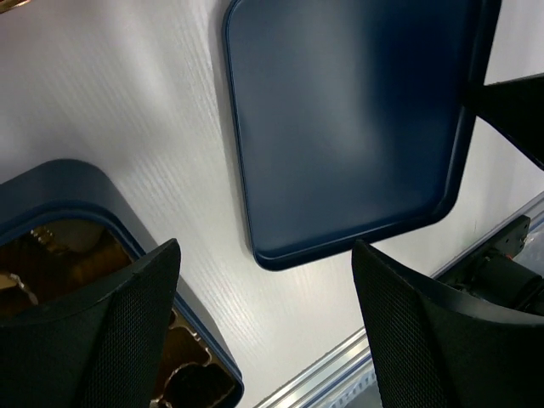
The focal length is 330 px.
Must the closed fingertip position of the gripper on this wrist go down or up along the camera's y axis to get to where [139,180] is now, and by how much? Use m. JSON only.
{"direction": "up", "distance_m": 0.032}

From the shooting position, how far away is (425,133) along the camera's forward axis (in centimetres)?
27.9

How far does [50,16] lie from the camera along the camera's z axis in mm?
139

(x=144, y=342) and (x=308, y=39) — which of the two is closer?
(x=144, y=342)

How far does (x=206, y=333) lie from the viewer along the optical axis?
7.42 inches

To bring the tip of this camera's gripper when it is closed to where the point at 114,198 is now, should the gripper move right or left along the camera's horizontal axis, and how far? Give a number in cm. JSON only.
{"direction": "left", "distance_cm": 7.4}

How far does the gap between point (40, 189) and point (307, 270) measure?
0.21 meters

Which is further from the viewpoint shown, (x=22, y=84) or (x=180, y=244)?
(x=180, y=244)

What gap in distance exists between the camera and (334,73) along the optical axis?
218 mm

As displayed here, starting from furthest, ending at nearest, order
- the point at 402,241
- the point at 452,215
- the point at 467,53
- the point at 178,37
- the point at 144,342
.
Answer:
the point at 452,215 → the point at 402,241 → the point at 467,53 → the point at 178,37 → the point at 144,342

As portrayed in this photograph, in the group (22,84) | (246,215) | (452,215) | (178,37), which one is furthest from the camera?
(452,215)

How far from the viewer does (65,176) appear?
0.15m

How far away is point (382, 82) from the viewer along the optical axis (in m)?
0.24

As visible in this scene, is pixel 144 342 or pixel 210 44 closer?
pixel 144 342

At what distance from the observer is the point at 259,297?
276 millimetres

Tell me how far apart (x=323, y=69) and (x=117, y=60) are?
12.1cm

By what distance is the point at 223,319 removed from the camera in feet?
0.88

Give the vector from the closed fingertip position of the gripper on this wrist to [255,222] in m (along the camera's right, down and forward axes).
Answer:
(-0.009, -0.007, 0.090)

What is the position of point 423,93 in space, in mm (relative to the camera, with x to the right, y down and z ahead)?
(117, -88, 258)

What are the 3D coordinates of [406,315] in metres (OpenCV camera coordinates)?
(0.035, 0.029, 0.086)

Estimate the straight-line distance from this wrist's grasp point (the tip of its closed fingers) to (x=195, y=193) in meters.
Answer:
0.08

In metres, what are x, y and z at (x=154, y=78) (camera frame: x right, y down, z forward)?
(-0.060, -0.065, 0.169)

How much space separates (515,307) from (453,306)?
0.41 metres

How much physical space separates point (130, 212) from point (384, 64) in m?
0.19

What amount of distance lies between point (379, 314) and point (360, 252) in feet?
0.09

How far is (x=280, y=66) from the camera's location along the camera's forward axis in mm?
198

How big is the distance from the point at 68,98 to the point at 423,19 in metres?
0.23
